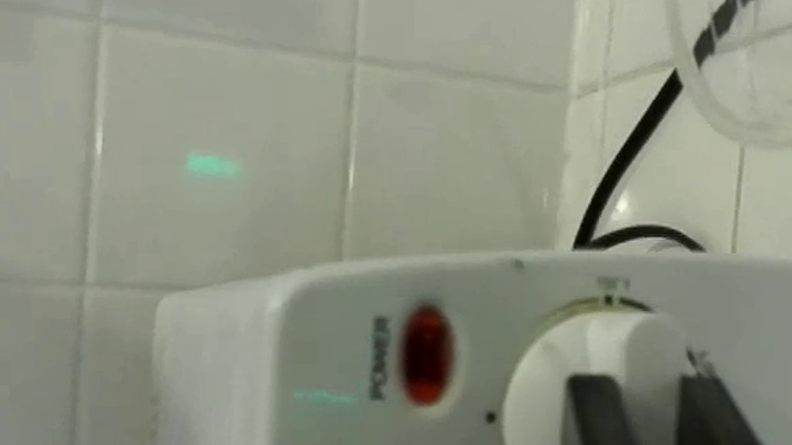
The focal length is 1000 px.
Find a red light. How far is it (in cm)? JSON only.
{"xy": [430, 355], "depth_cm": 17.0}
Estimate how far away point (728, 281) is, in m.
0.187
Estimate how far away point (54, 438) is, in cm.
43.7
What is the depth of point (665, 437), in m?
0.171
